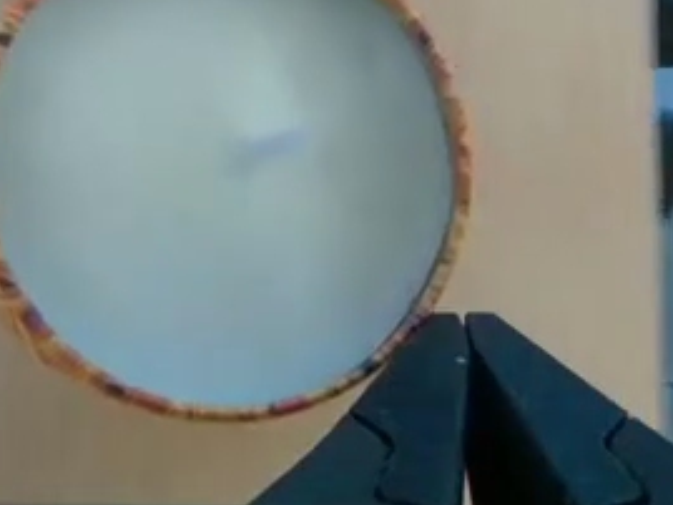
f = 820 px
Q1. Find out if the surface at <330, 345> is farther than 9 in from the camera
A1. No.

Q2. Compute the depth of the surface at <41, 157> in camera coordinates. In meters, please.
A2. About 0.103 m.

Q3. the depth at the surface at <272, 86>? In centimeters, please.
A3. About 11.1 cm.

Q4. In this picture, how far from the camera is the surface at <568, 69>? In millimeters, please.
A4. About 149 mm.

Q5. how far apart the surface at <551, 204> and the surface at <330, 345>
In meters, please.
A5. About 0.060 m.

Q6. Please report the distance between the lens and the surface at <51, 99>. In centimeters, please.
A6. About 10.4 cm.

